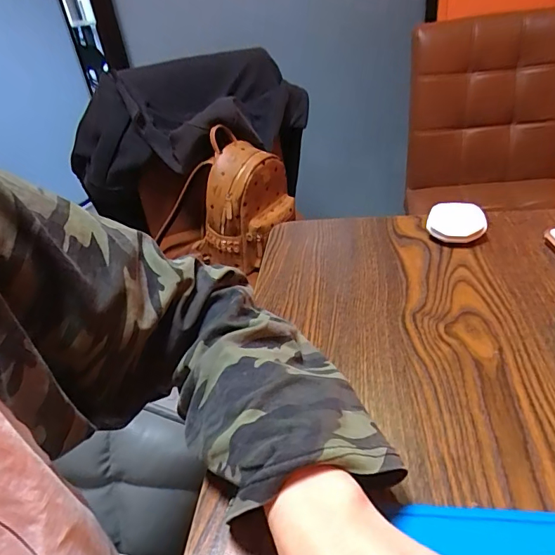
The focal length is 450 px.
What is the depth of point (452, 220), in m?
0.470
